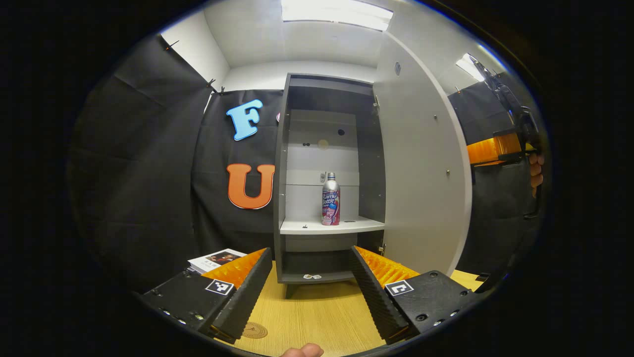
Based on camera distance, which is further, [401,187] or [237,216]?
[237,216]

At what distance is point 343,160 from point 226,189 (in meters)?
0.672

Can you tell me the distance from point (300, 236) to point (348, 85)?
0.741 m

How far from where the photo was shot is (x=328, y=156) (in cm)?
74.3

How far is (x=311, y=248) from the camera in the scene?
2.130 feet

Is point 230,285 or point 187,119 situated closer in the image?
point 230,285

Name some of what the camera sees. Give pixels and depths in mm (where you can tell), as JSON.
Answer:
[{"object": "table", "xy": [317, 317]}, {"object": "round brown coaster", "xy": [254, 330]}, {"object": "silver bottle", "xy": [331, 199], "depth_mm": 495}, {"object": "white shelf", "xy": [302, 227], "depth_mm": 457}, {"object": "grey cabinet", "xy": [282, 163]}]

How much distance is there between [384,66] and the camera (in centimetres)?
40.0

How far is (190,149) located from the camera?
71.4cm

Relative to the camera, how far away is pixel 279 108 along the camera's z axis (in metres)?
1.028

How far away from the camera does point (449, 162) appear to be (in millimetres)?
231

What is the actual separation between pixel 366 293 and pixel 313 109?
822 mm

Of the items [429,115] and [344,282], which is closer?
[429,115]

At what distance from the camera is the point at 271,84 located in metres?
1.160

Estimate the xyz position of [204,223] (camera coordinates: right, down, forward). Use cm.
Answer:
(-66.8, 30.3, 74.5)

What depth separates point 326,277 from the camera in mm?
420

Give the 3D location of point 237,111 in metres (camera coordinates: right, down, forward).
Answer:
(-0.566, -0.556, 0.943)

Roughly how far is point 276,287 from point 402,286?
642mm
